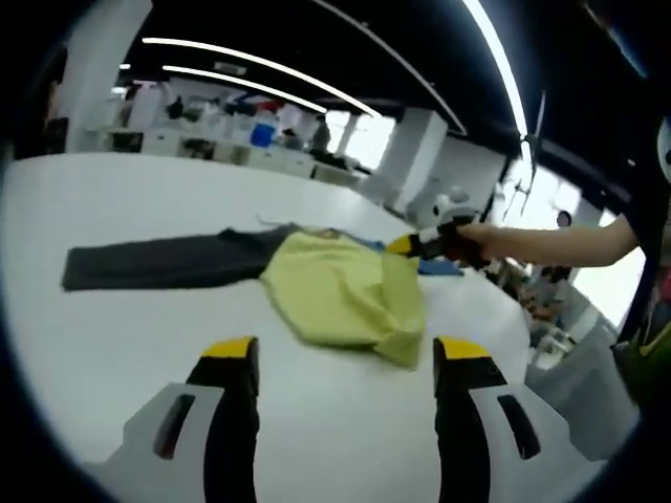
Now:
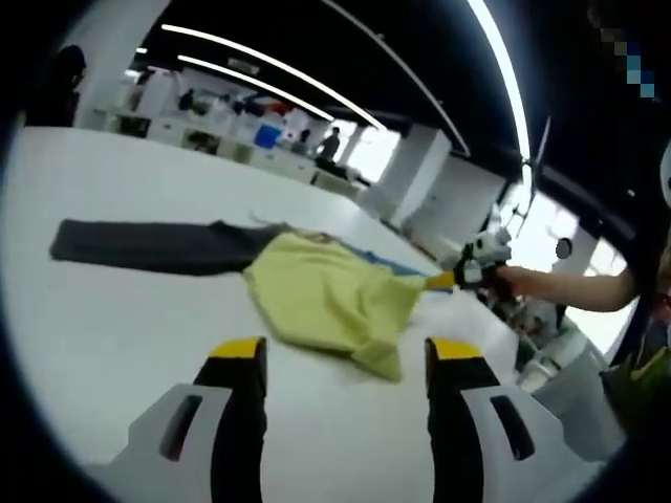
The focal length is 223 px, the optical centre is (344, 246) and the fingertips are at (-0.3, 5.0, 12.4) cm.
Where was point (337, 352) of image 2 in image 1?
[359, 347]
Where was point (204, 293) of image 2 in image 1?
[221, 304]
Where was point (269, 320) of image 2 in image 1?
[290, 322]
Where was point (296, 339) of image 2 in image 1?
[316, 337]
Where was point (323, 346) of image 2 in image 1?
[344, 342]
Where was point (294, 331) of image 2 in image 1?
[314, 330]
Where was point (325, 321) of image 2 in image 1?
[344, 316]
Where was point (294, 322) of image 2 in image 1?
[313, 321]
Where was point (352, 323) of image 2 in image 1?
[371, 315]
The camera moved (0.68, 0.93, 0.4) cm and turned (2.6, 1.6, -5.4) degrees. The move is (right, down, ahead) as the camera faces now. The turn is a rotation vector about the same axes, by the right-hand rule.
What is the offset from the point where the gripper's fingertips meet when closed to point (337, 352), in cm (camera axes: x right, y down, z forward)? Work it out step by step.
In image 1: (359, 347)
Lens distortion: small
Without the rotation = (359, 347) rotated by (-2.6, -1.6, 5.4) degrees = (343, 360)
Parallax in y = 360 - 352 = 8 px, too small to triangulate
Depth ~ 23.6 cm
Right of the camera ~ -0.8 cm
Down from the camera ~ 12.2 cm
From the fingertips = (right, down, depth) - fingertips = (-0.8, 12.2, 23.6) - (-0.3, 5.0, 12.4) = (-0.5, 7.2, 11.2) cm
Between the fingers? no
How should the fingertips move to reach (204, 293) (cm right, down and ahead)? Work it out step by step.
In image 1: (221, 304)
Lens distortion: too large to triangulate
Depth ~ 21.3 cm
Right of the camera ~ -15.8 cm
Down from the camera ~ 5.3 cm
From the fingertips = (right, down, depth) - fingertips = (-15.8, 5.3, 21.3) - (-0.3, 5.0, 12.4) = (-15.5, 0.3, 8.9) cm
Between the fingers? no
